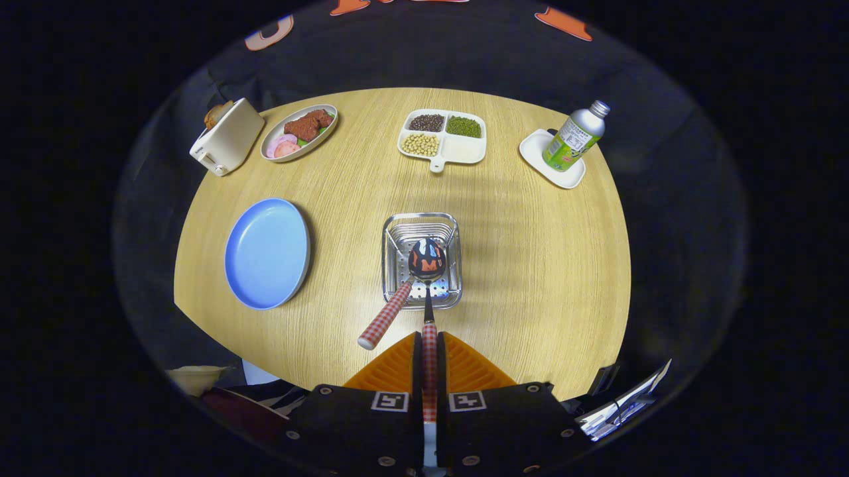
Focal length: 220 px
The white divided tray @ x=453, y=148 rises 0.02 meters from the table.
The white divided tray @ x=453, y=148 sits 0.34 meters from the camera.
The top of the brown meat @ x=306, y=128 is 0.04 meters above the table.
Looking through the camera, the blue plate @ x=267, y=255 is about 0.30 meters away.
